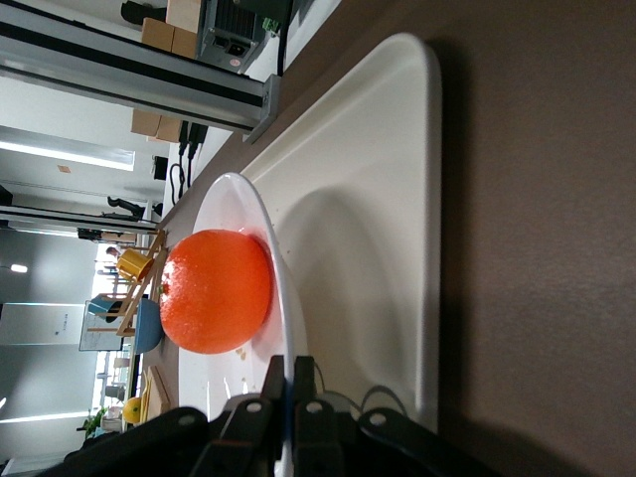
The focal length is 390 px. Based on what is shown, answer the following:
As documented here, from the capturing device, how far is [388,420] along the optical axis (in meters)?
0.109

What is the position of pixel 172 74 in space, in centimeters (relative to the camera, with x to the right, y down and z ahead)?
(-12.4, -13.9, 32.0)

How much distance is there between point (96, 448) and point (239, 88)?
314 millimetres

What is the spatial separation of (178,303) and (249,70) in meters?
0.361

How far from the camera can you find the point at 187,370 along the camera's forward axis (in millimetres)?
316

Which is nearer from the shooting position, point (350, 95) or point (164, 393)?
point (350, 95)

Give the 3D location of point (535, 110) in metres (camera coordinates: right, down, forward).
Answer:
(0.066, -0.040, 0.117)

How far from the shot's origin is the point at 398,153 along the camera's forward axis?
0.174m

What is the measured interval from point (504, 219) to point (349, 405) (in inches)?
3.36

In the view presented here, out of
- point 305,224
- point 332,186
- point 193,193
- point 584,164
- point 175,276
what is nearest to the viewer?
point 584,164

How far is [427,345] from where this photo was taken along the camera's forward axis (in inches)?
5.51

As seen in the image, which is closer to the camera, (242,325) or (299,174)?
(242,325)

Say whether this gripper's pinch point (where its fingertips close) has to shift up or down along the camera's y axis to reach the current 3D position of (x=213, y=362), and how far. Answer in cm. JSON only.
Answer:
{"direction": "down", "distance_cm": 3.4}

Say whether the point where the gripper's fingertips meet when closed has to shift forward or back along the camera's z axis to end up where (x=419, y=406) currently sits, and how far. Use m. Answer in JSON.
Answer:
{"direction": "back", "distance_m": 0.027}

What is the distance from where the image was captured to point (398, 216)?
169mm

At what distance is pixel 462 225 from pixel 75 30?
0.322 meters

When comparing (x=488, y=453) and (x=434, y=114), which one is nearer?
(x=488, y=453)

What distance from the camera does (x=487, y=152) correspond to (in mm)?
131

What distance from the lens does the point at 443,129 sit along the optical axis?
0.152m

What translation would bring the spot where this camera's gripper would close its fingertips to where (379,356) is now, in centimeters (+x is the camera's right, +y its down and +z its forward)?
(3.7, -0.9, 0.6)

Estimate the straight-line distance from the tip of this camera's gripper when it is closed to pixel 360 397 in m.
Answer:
0.035

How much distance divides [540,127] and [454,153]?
3.4cm

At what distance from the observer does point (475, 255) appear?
0.131 metres

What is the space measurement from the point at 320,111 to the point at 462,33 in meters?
0.109

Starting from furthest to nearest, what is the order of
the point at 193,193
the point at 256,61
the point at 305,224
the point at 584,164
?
the point at 193,193
the point at 256,61
the point at 305,224
the point at 584,164

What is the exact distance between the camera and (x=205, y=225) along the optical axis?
0.276 metres

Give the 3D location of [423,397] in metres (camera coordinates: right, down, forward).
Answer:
(0.037, 0.056, 0.137)
